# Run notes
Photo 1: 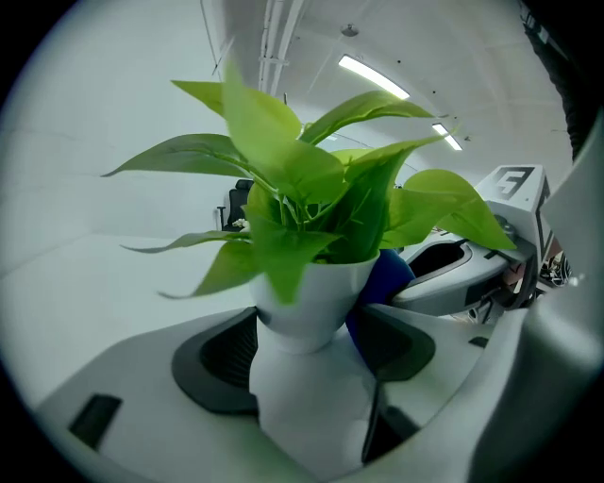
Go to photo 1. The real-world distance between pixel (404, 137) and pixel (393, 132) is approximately 0.40 metres.
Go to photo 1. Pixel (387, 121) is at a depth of 2.37 metres.
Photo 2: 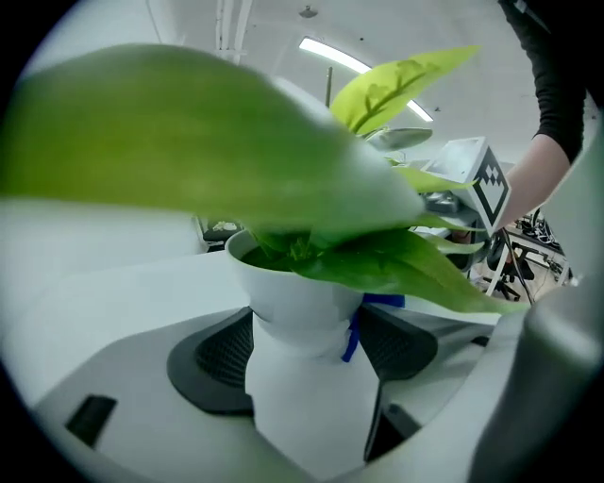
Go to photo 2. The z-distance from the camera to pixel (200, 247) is 1.69 metres.
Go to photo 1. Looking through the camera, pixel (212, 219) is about 1.67 metres away.
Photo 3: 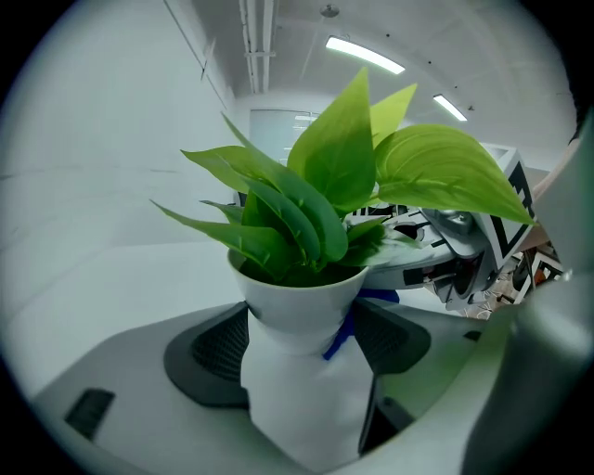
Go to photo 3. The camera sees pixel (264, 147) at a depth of 2.07 metres.
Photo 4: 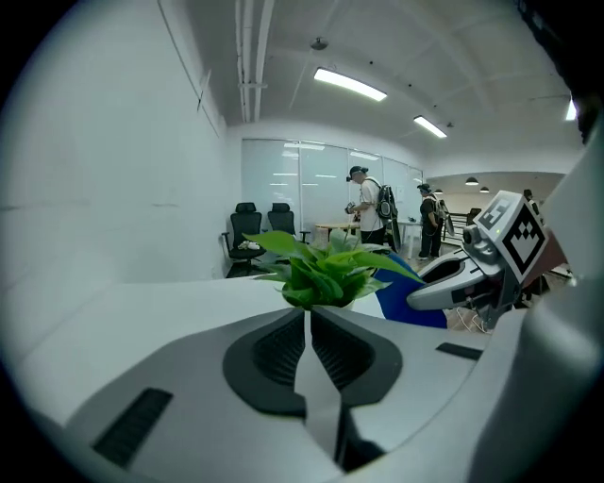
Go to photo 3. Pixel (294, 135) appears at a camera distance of 2.09 metres.
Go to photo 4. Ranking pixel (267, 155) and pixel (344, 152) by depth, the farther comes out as pixel (344, 152).
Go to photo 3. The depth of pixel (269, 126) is 1.96 metres.
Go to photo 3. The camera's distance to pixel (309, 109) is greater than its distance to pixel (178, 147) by 1.26 metres.
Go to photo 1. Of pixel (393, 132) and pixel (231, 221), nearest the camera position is pixel (231, 221).
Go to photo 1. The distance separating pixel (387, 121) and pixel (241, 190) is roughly 3.43 metres.
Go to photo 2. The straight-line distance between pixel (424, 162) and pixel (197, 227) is 5.84 metres.
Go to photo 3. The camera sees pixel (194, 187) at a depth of 0.97 metres.
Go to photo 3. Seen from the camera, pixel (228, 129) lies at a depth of 1.60 metres.
